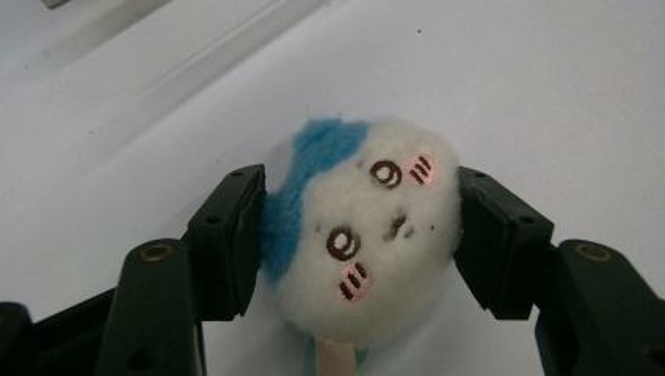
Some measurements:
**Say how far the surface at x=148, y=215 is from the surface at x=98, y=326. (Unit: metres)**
approximately 0.059 metres

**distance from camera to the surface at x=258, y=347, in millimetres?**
approximately 111 millimetres

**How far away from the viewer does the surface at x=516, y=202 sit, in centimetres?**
approximately 7.8 centimetres

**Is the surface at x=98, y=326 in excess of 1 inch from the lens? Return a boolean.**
true

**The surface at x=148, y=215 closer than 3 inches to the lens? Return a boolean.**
false

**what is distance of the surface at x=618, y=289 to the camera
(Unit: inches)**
approximately 2.3 inches

